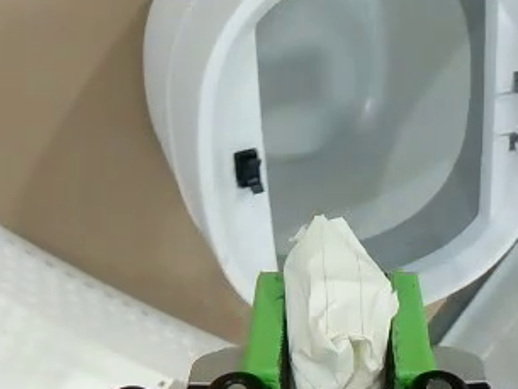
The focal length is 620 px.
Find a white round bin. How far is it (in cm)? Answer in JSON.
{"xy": [391, 84], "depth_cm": 30.6}
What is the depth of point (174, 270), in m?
0.326
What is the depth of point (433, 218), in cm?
26.0
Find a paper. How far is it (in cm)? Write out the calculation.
Position in the image: (338, 296)
Endpoints: (288, 333), (390, 328)
Span in pixels = sqrt((390 - 288)^2 + (333 - 328)^2) = 102 px
Real span: about 2.1 cm
Depth = focal length * real span / span in pixels = 620 * 2.1 / 102 = 12.8 cm
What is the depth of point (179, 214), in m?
0.319
